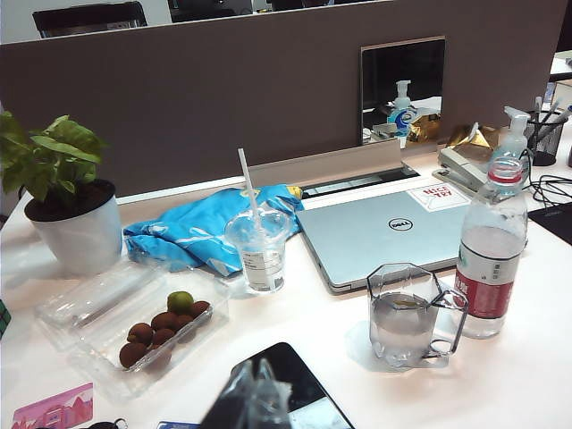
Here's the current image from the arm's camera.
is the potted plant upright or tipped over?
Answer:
Upright
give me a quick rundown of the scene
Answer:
A white desk against a dark divider panel, with a potted plant, a crumpled blue plastic bag, a laptop, a clear cup with a straw, a glass mug and a large bottle on it. A clear plastic tray of small round brown fruit sits on the left, and a dark phone-like object is near the bottom edge. A mirror on the divider reflects a pump bottle.
Which is closest to the camera between pixel column 305, row 140 and pixel column 114, row 398?
Answer:
It's pixel column 114, row 398.
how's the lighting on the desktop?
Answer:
Bright, with the white surface a bit washed out
Which of the two, pixel column 334, row 34 or the closed silver laptop at pixel column 384, row 228, is further from the camera?
Answer:
Pixel column 334, row 34, it's more distant.
How much larger is the depth of pixel column 448, row 18 than that of pixel column 454, row 323?
Answer:
Around 34.6 centimeters, I think.
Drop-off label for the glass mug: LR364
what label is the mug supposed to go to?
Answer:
The mug should go to LR364.
